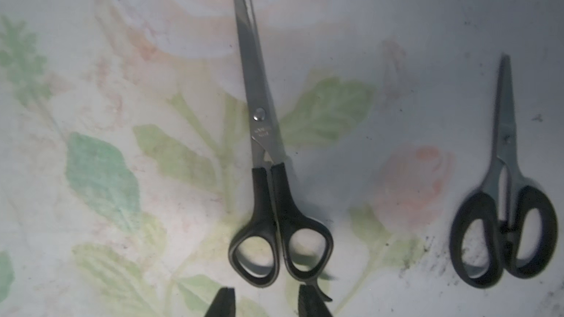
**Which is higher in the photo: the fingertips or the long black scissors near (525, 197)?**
The long black scissors near (525, 197)

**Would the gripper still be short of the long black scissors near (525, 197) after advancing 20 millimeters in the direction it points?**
Yes

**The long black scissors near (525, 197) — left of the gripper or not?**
No

